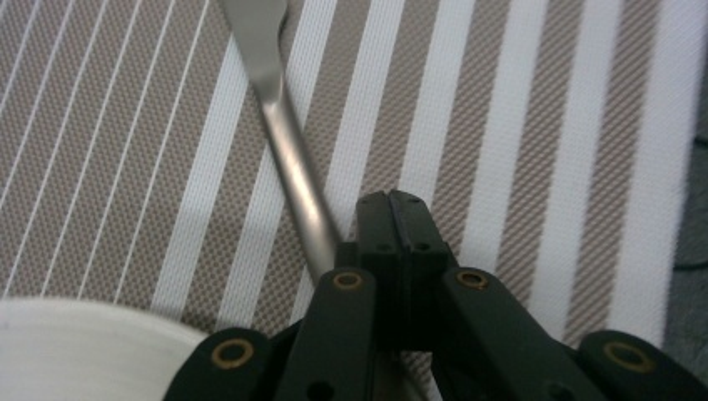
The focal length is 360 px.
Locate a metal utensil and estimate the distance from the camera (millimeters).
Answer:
[279,126], 115 millimeters

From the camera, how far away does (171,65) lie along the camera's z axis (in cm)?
12.4

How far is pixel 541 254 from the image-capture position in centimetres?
10.8

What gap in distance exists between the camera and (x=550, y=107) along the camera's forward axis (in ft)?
0.373

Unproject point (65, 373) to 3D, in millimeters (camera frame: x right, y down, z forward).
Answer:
(-68, 41, 86)

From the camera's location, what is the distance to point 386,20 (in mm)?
120

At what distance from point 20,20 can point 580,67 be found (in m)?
0.194

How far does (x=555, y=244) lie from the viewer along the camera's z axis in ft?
0.357

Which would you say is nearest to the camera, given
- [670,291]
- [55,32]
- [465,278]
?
[465,278]

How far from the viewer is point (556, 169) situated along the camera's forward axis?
11.1cm

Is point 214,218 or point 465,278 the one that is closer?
point 465,278

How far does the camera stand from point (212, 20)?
4.92 inches

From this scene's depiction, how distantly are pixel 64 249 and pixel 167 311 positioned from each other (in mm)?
42

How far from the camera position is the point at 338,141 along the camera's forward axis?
116mm

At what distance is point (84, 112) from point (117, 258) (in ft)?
0.172

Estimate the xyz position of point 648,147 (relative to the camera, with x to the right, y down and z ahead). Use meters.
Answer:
(0.091, -0.016, 0.111)

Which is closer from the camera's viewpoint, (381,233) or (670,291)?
(381,233)

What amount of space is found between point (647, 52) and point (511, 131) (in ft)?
0.164
